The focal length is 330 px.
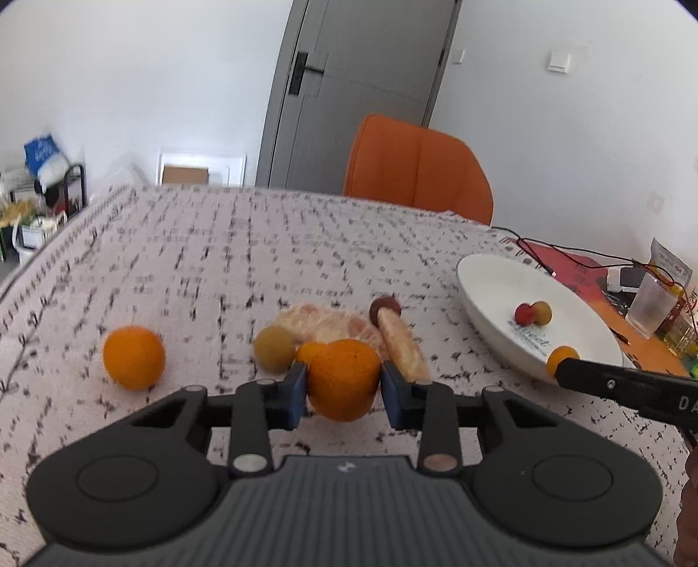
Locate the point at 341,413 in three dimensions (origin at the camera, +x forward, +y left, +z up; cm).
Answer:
(13.1, 0.2, -5.2)

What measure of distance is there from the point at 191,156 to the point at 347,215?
4.471 feet

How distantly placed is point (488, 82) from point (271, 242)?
1.431 meters

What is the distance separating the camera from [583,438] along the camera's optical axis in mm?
57

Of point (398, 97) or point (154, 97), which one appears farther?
point (398, 97)

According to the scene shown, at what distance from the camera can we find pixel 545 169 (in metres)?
0.942

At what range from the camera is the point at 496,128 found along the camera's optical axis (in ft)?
3.809

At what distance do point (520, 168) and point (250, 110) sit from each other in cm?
126.3

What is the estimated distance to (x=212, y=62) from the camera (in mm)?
1176

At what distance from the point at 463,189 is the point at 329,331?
0.799 meters

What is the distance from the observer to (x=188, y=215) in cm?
34.8

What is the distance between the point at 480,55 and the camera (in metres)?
1.172

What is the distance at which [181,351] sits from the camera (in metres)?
0.186

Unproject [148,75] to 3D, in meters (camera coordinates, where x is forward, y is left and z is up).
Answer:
(1.097, 0.967, 1.056)

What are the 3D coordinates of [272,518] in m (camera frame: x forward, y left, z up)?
(0.044, 0.013, -0.038)

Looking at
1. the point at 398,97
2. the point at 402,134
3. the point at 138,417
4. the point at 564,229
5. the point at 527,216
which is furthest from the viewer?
the point at 398,97

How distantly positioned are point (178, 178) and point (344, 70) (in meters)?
1.002

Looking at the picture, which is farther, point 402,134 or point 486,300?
point 402,134

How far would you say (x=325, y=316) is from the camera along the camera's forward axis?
22.8cm

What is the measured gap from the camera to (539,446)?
0.058 meters

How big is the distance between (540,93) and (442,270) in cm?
109.7

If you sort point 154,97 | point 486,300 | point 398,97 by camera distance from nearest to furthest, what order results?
1. point 486,300
2. point 154,97
3. point 398,97
